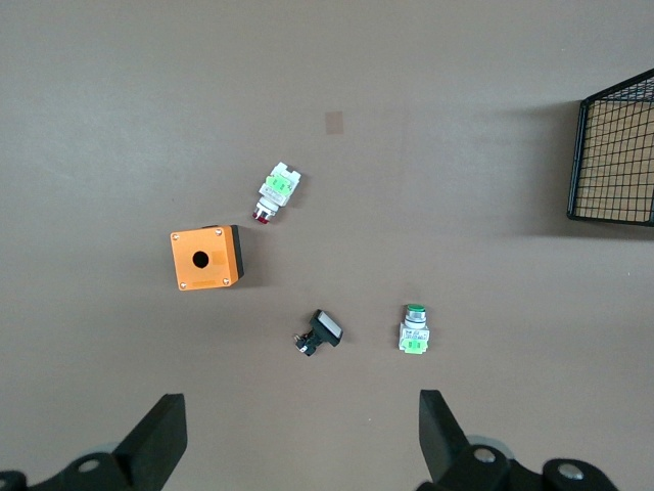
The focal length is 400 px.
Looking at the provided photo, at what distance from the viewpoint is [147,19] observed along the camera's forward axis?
0.53 meters

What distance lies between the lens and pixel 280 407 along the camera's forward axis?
603 millimetres

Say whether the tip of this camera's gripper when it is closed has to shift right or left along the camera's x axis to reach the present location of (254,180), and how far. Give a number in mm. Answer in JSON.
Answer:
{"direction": "left", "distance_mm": 95}

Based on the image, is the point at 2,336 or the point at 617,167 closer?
the point at 617,167

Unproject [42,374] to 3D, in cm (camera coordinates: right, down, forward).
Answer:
(-45.3, 19.6, 61.7)

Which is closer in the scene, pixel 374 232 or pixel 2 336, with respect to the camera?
pixel 374 232

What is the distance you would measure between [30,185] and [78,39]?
0.719ft

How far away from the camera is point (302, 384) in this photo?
1.954 feet

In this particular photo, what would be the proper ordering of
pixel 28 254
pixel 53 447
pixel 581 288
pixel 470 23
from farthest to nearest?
pixel 53 447
pixel 28 254
pixel 581 288
pixel 470 23

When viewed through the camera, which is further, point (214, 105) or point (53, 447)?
point (53, 447)

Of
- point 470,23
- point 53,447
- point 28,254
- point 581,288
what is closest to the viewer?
point 470,23

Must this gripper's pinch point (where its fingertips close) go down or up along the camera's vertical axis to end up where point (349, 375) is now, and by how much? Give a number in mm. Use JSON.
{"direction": "down", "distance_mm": 125}

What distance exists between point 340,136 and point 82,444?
2.069 ft

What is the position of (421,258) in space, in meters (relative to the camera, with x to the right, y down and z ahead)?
(0.129, 0.012, 0.559)

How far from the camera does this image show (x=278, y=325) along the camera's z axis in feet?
1.92

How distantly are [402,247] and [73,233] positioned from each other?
0.48 meters

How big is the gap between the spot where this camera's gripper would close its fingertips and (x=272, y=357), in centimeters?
44.6

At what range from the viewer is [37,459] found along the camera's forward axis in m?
0.64

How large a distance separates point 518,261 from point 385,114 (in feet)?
0.90

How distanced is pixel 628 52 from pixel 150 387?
2.680 feet

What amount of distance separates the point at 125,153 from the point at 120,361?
31.4 centimetres

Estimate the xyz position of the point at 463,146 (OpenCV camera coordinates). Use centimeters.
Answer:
(18.0, -13.9, 53.4)

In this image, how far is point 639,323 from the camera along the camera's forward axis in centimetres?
55.4

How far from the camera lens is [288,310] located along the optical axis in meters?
0.58

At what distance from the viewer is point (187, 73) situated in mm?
540

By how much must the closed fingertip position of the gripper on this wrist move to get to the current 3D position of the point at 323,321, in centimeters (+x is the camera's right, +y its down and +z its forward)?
(0.1, 3.7, 38.8)

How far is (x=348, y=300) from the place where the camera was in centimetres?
57.3
